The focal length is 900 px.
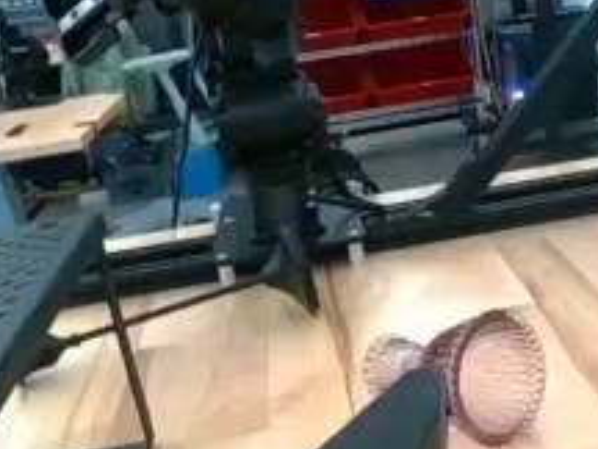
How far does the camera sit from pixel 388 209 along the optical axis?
80.0 cm

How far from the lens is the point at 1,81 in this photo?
2.301 meters

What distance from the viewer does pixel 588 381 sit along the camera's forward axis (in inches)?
18.98

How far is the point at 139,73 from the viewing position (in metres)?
3.359

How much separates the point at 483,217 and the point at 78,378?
0.346 m

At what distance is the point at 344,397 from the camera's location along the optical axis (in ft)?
1.714

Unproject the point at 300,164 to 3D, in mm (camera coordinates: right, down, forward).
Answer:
(4, -49, 756)

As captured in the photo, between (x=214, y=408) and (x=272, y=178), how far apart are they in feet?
0.820

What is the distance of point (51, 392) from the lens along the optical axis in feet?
1.994

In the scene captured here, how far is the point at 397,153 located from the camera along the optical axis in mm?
4294

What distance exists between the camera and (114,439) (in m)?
0.527

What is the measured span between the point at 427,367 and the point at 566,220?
0.349 m

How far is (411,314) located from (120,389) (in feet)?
0.640

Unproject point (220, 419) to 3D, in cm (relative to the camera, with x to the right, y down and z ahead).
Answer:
(-4.3, 11.2, 52.6)

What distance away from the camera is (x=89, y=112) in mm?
2321

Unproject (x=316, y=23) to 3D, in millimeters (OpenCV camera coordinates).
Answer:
(103, -964, 4409)
